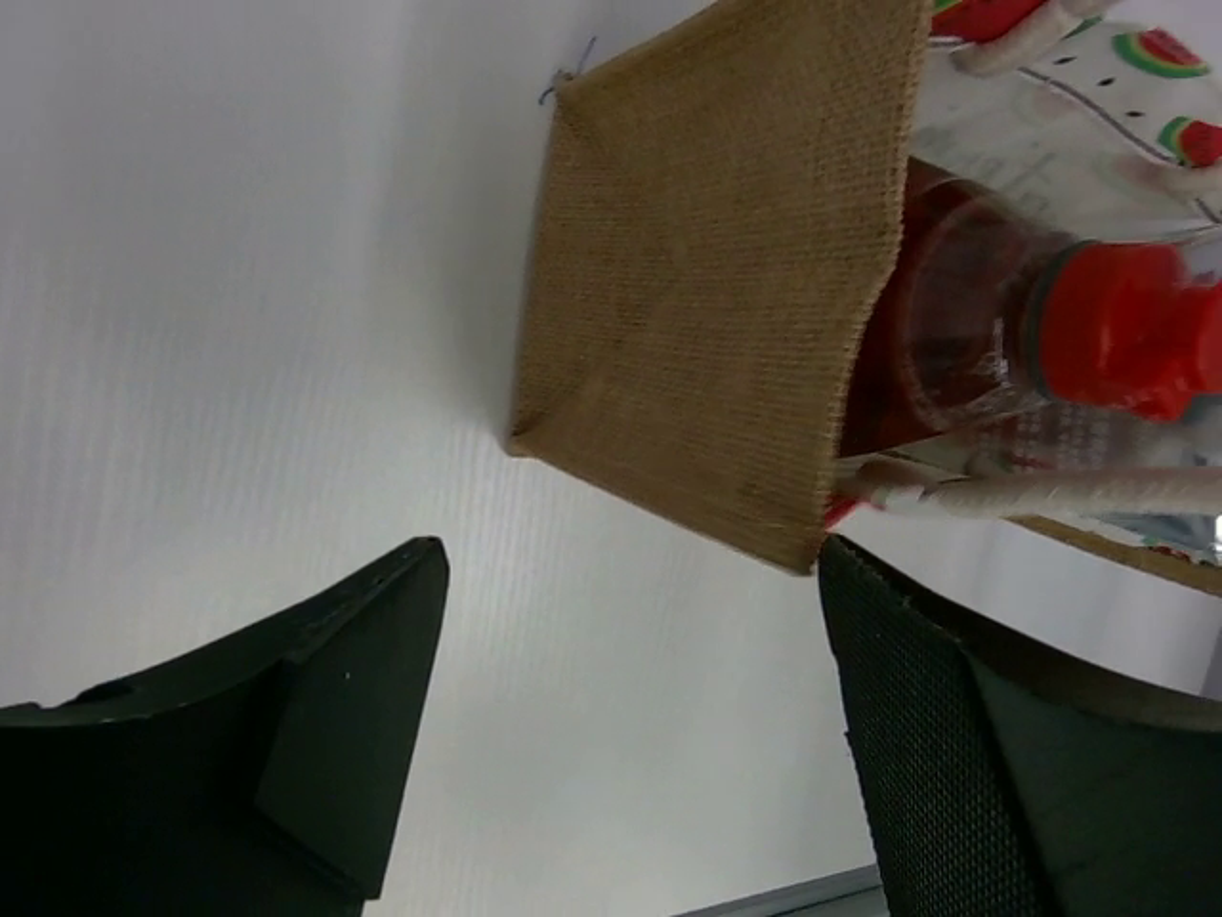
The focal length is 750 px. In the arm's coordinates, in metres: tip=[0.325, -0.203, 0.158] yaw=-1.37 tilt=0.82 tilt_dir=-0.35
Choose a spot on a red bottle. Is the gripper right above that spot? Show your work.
Red bottle: pixel (1070, 335)
Where the gripper would land: (436, 446)
Gap right in the image ≈ 0.073 m
Gap up in the image ≈ 0.043 m
Image right, in the arm's axes = (cos(yaw), sin(yaw)) = (cos(-1.37), sin(-1.37)) = (0.199, -0.980)
Image up, in the arm's axes = (-sin(yaw), cos(yaw)) = (0.980, 0.199)
Move = gap right × image right + gap up × image up = 0.073 × (0.199, -0.980) + 0.043 × (0.980, 0.199) = (0.057, -0.063) m
Goal = tip + move = (0.325, -0.203) + (0.057, -0.063) = (0.382, -0.266) m
Distance to move = √(0.057² + (-0.063)²) = 0.085 m
Lined up (within 0.02 m)? 0.085 ≥ 0.02, so no
